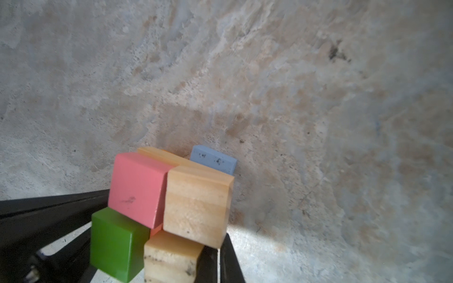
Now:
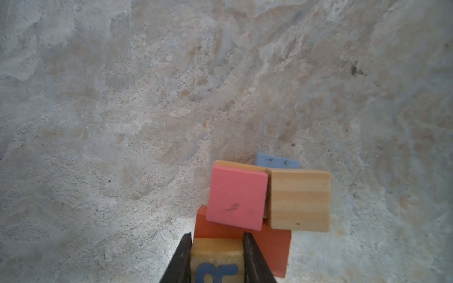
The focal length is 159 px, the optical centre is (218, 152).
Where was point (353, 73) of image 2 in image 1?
[332, 58]
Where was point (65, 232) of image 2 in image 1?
[45, 188]
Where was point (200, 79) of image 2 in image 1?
[153, 55]
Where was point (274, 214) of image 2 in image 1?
[166, 216]
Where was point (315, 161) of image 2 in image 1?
[264, 164]
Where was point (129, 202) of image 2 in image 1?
[89, 173]
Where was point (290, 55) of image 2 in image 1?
[252, 29]
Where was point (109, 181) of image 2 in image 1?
[74, 151]
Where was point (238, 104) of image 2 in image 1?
[188, 88]
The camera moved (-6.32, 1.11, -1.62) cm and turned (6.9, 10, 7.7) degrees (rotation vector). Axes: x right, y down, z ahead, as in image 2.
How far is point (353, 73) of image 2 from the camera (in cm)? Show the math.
Match in image 1: (332, 58)
Lens distortion: small, but non-square pixels can throw off triangulation
Depth ≈ 12.3 cm
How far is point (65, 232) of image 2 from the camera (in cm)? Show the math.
Match in image 1: (45, 188)
Lens distortion: small, but non-square pixels can throw off triangulation
Depth ≈ 14.3 cm
